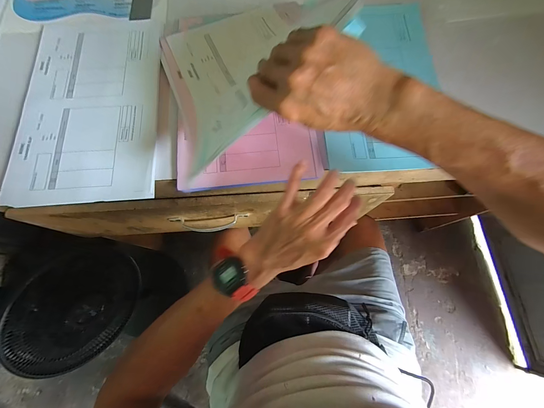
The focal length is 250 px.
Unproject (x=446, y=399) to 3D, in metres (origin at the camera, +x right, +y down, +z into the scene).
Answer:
(0.710, 0.793, 1.006)

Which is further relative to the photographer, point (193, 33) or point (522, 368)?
point (522, 368)

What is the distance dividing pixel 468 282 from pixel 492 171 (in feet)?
4.239

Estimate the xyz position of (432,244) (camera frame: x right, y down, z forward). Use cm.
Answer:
(76.4, 19.2, 118.1)

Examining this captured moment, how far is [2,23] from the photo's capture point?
19.23 inches

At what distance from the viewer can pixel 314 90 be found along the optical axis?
211mm

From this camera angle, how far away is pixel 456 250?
46.63 inches

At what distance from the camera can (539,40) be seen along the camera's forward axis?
568 millimetres

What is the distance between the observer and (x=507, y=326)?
1128 millimetres

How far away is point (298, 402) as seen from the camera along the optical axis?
29.8 cm

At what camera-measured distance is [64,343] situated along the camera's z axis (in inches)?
22.73

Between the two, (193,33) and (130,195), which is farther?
(193,33)

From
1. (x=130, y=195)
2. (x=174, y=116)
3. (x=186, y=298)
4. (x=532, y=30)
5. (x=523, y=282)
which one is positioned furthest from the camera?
(x=523, y=282)

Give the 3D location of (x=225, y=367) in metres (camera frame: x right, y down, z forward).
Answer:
(-0.085, 0.299, 0.455)

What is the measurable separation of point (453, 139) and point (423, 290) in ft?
3.863

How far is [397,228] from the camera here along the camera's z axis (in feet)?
3.950

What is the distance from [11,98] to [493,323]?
70.20 inches

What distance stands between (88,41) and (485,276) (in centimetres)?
167.7

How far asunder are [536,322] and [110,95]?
162.6 cm

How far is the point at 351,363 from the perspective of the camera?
33.7 centimetres

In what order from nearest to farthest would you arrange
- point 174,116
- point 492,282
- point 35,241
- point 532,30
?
point 174,116
point 532,30
point 35,241
point 492,282

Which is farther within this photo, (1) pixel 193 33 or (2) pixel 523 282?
(2) pixel 523 282

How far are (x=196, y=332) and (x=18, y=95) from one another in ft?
1.649
